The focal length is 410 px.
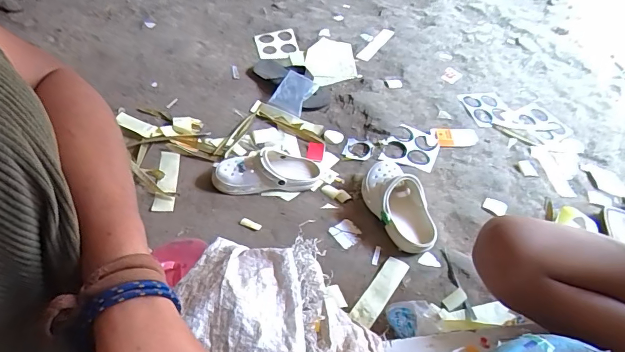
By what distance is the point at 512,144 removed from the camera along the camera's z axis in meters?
1.079

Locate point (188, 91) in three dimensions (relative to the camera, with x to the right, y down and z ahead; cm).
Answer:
(-34.3, -23.2, 113.9)

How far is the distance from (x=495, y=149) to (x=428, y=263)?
0.428 meters

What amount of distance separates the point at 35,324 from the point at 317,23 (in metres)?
1.351

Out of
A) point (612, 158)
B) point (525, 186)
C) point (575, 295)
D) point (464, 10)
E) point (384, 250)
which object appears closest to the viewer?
point (575, 295)

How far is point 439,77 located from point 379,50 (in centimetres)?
21.9

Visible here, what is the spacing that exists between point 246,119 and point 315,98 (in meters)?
0.204

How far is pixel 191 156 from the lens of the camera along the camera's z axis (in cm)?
99.4

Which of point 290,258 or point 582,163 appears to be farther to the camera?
point 582,163

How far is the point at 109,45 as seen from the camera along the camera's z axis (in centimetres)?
123.7

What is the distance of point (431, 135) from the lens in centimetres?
106.9

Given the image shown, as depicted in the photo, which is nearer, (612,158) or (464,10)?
(612,158)

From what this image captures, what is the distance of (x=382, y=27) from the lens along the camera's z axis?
1.397 metres

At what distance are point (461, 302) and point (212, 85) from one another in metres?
0.870

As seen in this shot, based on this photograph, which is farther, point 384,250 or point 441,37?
point 441,37

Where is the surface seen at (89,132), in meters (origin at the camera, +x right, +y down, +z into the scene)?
(-0.156, -0.030, 0.289)

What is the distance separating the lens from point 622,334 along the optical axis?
524mm

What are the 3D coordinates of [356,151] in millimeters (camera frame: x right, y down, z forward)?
(114, -64, 1060)

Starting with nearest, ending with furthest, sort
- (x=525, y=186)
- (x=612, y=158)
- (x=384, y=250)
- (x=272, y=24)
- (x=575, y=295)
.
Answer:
1. (x=575, y=295)
2. (x=384, y=250)
3. (x=525, y=186)
4. (x=612, y=158)
5. (x=272, y=24)

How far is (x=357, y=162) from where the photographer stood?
1033mm

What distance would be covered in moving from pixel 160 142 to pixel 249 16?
0.650m

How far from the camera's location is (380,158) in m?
1.027

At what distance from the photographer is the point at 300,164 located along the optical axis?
98.2 centimetres
